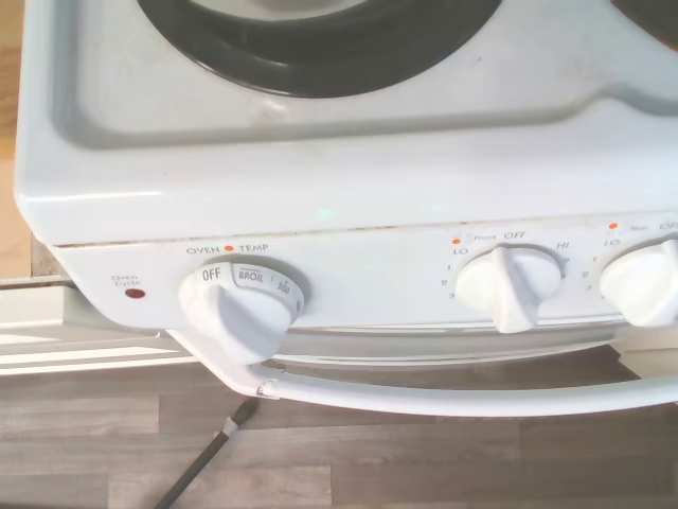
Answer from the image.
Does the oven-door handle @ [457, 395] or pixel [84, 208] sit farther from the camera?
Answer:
oven-door handle @ [457, 395]
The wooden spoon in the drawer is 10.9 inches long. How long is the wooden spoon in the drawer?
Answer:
10.9 inches
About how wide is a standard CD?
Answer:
About 12 cm
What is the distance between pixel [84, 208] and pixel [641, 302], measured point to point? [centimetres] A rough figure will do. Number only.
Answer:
26
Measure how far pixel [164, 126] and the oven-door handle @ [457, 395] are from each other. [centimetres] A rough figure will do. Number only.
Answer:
24
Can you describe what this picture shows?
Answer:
It shows the front corner of a white stove from above, with control knobs, parts of the burner areas, an oven door handle and a wood-look floor below.
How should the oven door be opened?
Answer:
Grip the handle and pull gently
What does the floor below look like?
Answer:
Grayish-brown wood-look planks
